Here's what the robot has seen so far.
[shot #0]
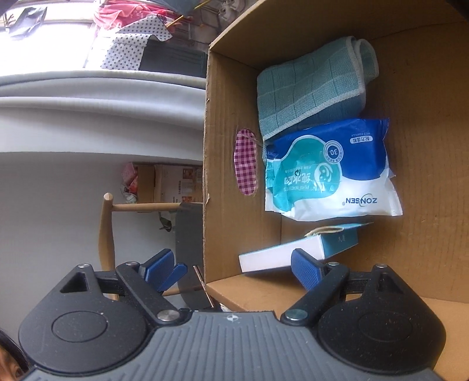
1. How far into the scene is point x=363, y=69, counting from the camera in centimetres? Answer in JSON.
{"estimate_cm": 15.2}
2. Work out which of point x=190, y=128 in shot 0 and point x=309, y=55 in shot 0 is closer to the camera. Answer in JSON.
{"estimate": "point x=309, y=55 in shot 0"}
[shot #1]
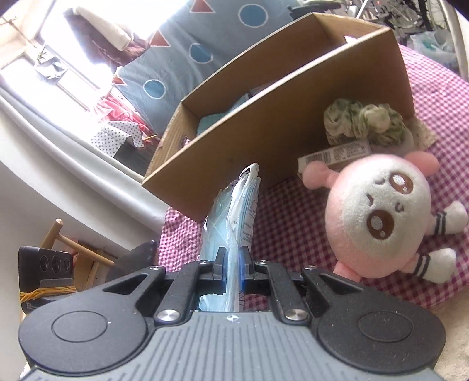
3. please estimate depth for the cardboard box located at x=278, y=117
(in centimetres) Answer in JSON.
{"estimate_cm": 21.0}
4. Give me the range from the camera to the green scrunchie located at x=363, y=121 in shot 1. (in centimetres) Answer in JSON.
{"estimate_cm": 14.9}
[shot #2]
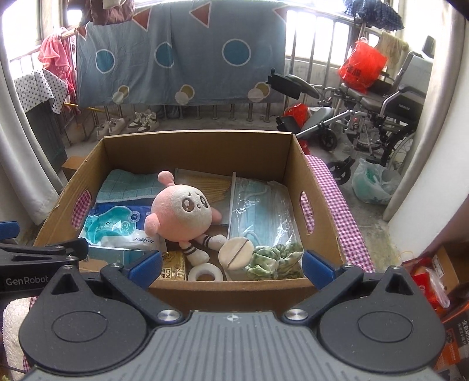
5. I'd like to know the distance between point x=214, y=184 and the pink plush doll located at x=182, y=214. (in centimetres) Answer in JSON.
{"estimate_cm": 13.9}
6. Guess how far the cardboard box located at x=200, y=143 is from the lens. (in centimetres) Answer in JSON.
{"estimate_cm": 38.3}
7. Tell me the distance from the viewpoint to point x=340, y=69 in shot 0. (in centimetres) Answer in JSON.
{"estimate_cm": 16.1}
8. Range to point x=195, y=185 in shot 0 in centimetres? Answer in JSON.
{"estimate_cm": 144.2}
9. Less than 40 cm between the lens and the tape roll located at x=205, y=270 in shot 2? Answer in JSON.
{"estimate": true}
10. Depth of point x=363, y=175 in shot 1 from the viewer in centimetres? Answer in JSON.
{"estimate_cm": 12.8}
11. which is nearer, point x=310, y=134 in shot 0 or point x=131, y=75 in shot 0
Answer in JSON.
{"estimate": "point x=310, y=134 in shot 0"}
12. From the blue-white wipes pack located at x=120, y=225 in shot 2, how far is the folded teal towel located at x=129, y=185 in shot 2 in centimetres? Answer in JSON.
{"estimate_cm": 10.1}
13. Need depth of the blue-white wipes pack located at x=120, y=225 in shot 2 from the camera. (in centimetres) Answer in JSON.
{"estimate_cm": 30.8}
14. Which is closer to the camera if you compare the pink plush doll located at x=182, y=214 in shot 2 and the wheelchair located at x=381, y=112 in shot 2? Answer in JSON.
{"estimate": "pink plush doll"}
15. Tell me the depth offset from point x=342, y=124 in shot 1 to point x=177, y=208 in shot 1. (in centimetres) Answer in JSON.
{"estimate_cm": 16.6}
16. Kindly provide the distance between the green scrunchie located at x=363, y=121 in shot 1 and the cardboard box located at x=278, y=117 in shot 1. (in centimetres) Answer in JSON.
{"estimate_cm": 8.8}
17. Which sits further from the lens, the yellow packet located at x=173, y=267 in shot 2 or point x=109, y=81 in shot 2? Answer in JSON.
{"estimate": "point x=109, y=81 in shot 2"}
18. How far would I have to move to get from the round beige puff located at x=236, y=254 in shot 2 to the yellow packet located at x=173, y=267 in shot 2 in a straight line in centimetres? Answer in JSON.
{"estimate_cm": 8.8}
